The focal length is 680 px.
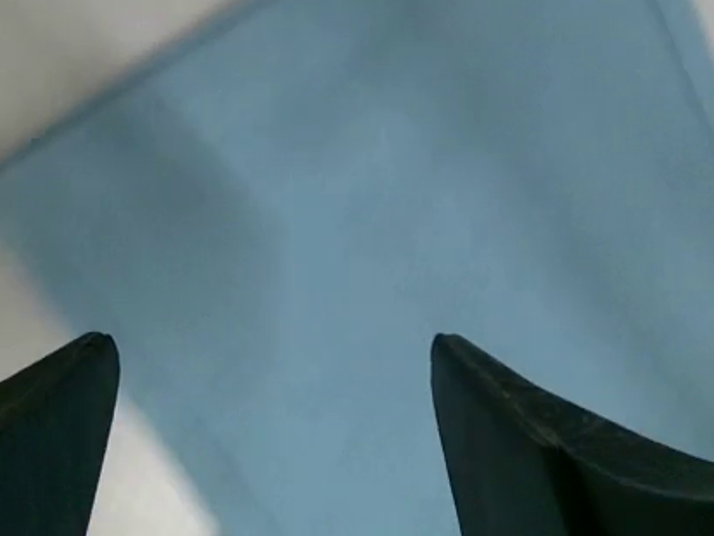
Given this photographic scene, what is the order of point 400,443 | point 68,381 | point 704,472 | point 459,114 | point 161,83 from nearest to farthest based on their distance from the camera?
point 704,472 → point 68,381 → point 161,83 → point 459,114 → point 400,443

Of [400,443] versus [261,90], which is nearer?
[261,90]

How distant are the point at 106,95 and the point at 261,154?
0.048 meters

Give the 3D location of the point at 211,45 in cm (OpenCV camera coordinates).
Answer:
(-4.2, -6.4, 19.3)

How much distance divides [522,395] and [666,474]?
1.33 inches

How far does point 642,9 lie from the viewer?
0.715 feet

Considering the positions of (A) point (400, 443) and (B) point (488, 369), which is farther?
(A) point (400, 443)

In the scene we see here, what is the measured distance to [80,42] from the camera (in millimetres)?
185

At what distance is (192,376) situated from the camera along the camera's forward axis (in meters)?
0.217

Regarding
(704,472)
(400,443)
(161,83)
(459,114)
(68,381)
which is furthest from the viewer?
(400,443)

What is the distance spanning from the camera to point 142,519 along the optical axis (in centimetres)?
22.6

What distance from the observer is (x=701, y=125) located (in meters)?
0.232

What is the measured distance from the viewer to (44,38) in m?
0.183

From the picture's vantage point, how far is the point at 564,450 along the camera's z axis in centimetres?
8.4

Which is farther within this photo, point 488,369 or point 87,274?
point 87,274

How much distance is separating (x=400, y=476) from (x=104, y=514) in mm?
104

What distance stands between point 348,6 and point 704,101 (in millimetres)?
122

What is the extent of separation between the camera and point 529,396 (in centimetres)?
10.5

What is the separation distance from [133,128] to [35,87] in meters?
0.029

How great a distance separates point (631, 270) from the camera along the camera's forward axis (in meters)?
0.241

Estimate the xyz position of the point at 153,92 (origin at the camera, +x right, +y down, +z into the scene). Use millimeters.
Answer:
(-60, -51, 193)

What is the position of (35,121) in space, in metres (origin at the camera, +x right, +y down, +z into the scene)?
(-0.093, -0.042, 0.187)

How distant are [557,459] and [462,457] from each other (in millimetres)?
44
